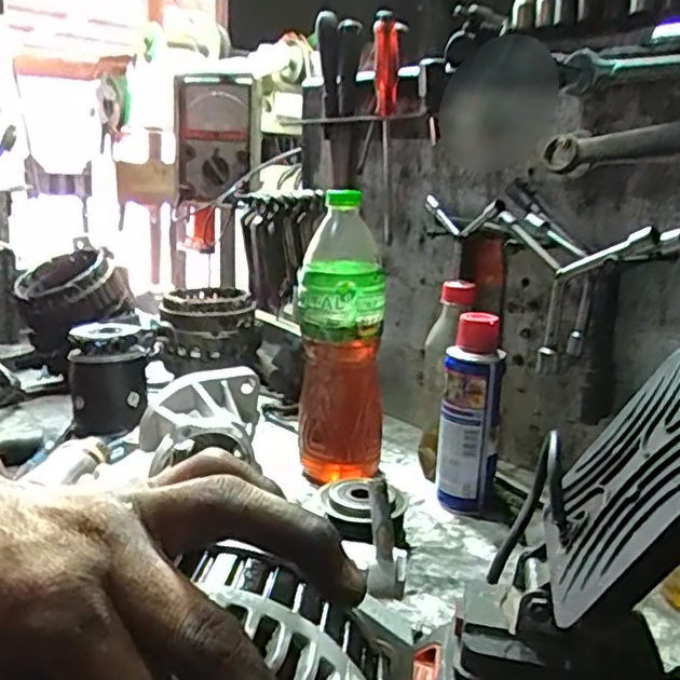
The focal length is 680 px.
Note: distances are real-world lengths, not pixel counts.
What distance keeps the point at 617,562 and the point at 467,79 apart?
1.778 ft

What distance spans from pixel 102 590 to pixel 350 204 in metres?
0.439

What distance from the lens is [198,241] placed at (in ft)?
5.710

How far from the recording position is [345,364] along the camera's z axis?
0.620 meters

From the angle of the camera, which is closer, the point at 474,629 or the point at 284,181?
the point at 474,629

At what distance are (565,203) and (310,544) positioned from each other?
48.3 cm

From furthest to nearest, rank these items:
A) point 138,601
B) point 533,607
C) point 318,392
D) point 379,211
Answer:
point 379,211 → point 318,392 → point 533,607 → point 138,601

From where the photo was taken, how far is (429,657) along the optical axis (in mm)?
341

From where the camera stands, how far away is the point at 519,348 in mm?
684

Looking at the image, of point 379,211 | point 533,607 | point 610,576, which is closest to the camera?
point 610,576

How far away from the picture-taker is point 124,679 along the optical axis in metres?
0.188

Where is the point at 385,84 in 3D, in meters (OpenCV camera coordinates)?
(0.047, -0.264, 0.703)

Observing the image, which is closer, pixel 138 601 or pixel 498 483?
pixel 138 601

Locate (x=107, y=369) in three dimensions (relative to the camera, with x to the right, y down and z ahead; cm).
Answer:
(-24.7, 3.1, 72.1)

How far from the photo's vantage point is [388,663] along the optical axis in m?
0.271

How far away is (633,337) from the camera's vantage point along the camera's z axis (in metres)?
0.591

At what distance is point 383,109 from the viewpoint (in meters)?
0.715

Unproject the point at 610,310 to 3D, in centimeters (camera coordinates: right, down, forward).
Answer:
(23.4, -2.6, 58.9)

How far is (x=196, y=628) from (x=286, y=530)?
3.7cm

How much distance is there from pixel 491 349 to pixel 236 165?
0.509 m

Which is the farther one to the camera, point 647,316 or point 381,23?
point 381,23

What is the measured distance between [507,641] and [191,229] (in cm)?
157.5

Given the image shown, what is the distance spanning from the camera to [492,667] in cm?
28.7
